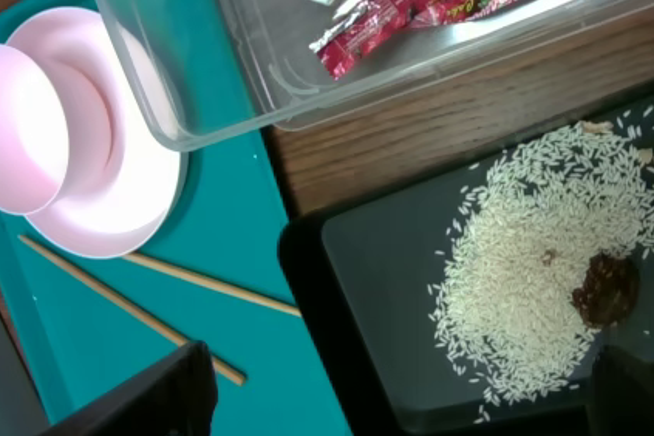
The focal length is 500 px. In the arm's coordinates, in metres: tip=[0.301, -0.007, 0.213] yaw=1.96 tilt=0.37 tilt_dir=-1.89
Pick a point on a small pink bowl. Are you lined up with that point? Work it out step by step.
Small pink bowl: at (27, 113)
Going straight down, the gripper lands at: (505, 179)
Offset right in the image ≈ -0.375 m
Offset up in the image ≈ 0.033 m
Image right, in the arm's axes = (cos(yaw), sin(yaw)) = (cos(1.96), sin(1.96)) = (-0.379, 0.925)
Image up, in the arm's axes = (-sin(yaw), cos(yaw)) = (-0.925, -0.379)
Move = offset right · image right + offset up · image up = -0.375 · (-0.379, 0.925) + 0.033 · (-0.925, -0.379) = (0.112, -0.359) m
New position = tip + move = (0.301, -0.007) + (0.112, -0.359) = (0.413, -0.366) m
Distance to move = √(0.112² + (-0.359)²) = 0.376 m
Lined up (within 0.02 m)? 0.376 ≥ 0.02, so no
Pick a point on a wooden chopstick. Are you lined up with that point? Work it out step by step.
Wooden chopstick: at (102, 289)
Going straight down, the gripper lands at: (505, 179)
Offset right in the image ≈ -0.324 m
Offset up in the image ≈ -0.112 m
Image right, in the arm's axes = (cos(yaw), sin(yaw)) = (cos(1.96), sin(1.96)) = (-0.379, 0.925)
Image up, in the arm's axes = (-sin(yaw), cos(yaw)) = (-0.925, -0.379)
Move = offset right · image right + offset up · image up = -0.324 · (-0.379, 0.925) + (-0.112) · (-0.925, -0.379) = (0.226, -0.257) m
New position = tip + move = (0.301, -0.007) + (0.226, -0.257) = (0.527, -0.264) m
Distance to move = √(0.226² + (-0.257)²) = 0.342 m
Lined up (within 0.02 m)? 0.342 ≥ 0.02, so no
